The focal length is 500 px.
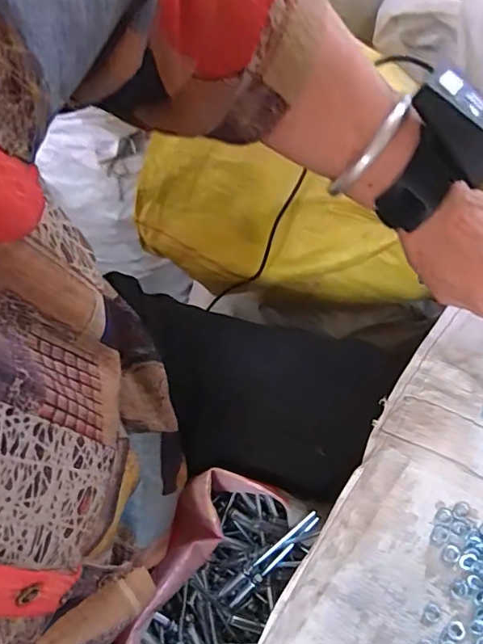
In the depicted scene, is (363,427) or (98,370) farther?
(363,427)

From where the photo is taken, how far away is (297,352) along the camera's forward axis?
50.8 cm

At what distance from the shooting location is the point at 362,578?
336 mm

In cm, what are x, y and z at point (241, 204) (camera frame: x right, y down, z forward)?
(0.5, -10.1, 56.5)

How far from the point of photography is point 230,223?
59.3cm

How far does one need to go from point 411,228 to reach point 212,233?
0.871 ft

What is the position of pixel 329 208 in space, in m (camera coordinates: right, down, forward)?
(0.091, -0.096, 0.549)

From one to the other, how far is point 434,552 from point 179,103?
348 millimetres

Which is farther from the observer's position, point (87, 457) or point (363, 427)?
point (363, 427)

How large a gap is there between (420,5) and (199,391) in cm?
42.0

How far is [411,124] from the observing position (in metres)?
0.367

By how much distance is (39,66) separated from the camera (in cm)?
25.3

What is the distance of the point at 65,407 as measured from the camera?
269 millimetres

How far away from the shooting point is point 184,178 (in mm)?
577

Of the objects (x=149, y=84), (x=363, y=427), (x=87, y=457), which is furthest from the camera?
(x=363, y=427)

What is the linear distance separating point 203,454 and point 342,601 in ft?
0.668

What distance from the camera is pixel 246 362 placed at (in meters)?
0.513

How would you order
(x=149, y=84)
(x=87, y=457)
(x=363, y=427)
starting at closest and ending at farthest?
1. (x=87, y=457)
2. (x=149, y=84)
3. (x=363, y=427)

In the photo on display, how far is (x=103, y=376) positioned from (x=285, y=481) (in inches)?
9.19

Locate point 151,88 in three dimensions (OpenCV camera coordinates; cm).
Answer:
(-5.0, -12.4, 35.8)

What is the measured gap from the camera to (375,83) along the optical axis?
354 millimetres

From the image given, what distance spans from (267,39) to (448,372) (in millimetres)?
250
